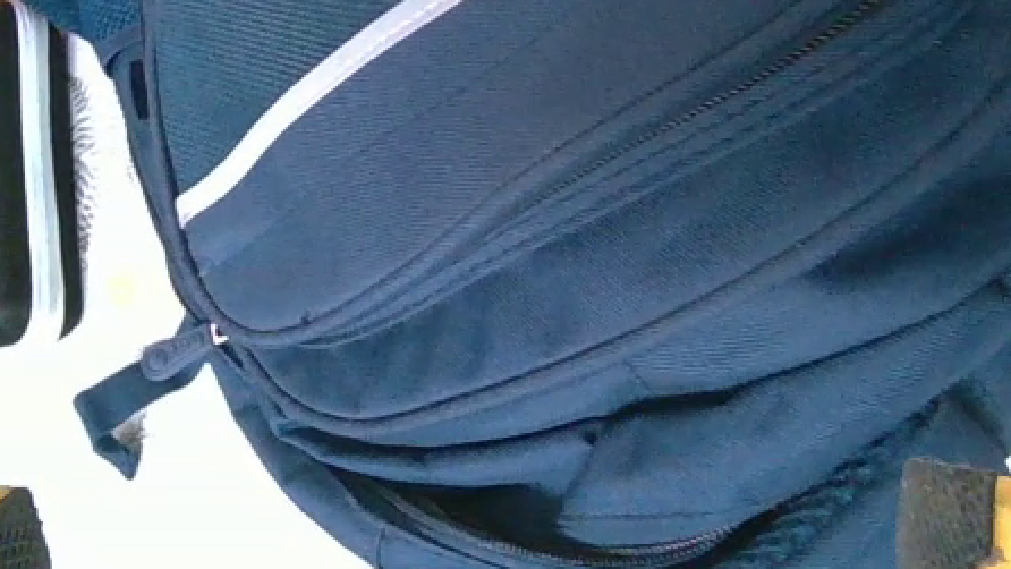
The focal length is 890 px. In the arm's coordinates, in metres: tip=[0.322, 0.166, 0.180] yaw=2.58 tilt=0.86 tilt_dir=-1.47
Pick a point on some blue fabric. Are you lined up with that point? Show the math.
Blue fabric: pixel (755, 207)
Going straight down, the gripper lands at: (767, 445)
Error right in the image ≈ 0.007 m
Error up in the image ≈ 0.043 m
Image right, in the arm's axes = (cos(yaw), sin(yaw)) = (cos(2.58), sin(2.58)) = (-0.846, 0.533)
Image up, in the arm's axes = (-sin(yaw), cos(yaw)) = (-0.533, -0.846)
Move = error right × image right + error up × image up = 0.007 × (-0.846, 0.533) + 0.043 × (-0.533, -0.846) = (-0.029, -0.033) m
Target = tip + move = (0.322, 0.166) + (-0.029, -0.033) = (0.293, 0.133) m
Distance to move = √((-0.029)² + (-0.033)²) = 0.044 m
Lined up (within 0.02 m)? 0.044 ≥ 0.02, so no
